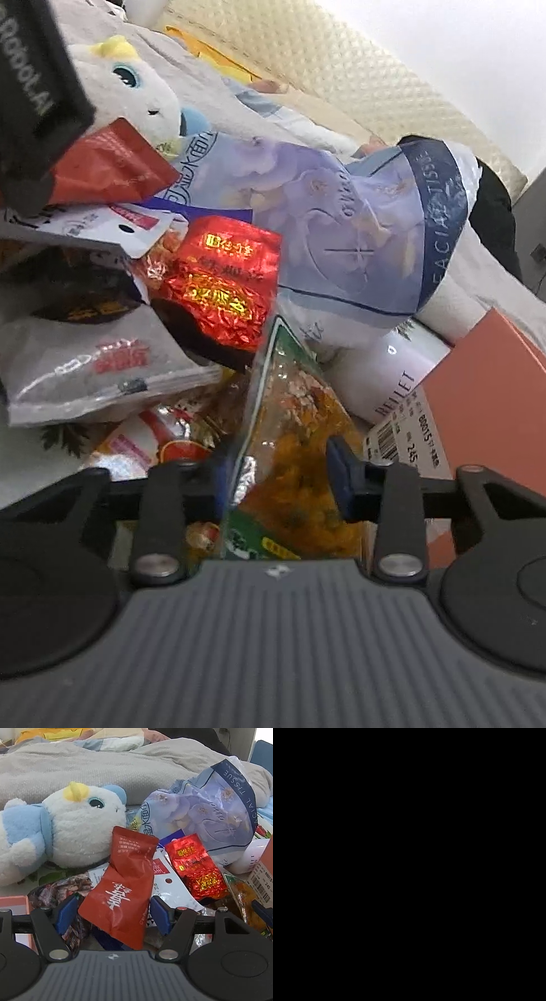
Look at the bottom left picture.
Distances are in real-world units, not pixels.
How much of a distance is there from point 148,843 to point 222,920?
145 millimetres

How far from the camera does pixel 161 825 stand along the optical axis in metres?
0.262

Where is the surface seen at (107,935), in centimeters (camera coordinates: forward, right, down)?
(19.3, -3.0, 7.8)

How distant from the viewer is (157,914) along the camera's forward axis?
125 mm

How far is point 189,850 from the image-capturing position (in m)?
0.250

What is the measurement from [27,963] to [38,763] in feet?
1.519

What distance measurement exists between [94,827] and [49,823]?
2.16 inches

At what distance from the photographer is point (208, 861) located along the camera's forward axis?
239 millimetres

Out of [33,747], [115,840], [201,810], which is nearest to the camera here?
[115,840]

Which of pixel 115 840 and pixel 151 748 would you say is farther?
pixel 151 748

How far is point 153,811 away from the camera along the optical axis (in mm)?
258

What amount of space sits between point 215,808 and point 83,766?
0.310m

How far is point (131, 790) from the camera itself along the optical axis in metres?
0.353

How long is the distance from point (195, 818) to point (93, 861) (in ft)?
0.509

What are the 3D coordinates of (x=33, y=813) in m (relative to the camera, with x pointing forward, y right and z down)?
(0.198, -0.126, -0.064)

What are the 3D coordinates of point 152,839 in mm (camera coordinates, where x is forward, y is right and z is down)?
(220, 19, -30)

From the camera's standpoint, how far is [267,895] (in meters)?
0.235

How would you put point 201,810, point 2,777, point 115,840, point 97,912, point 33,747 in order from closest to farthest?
point 97,912 → point 115,840 → point 201,810 → point 2,777 → point 33,747

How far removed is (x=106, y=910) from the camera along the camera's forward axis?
0.456 feet

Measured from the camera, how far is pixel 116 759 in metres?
0.467

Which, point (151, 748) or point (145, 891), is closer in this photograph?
point (145, 891)

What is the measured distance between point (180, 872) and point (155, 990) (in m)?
0.191

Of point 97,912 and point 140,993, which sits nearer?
point 140,993
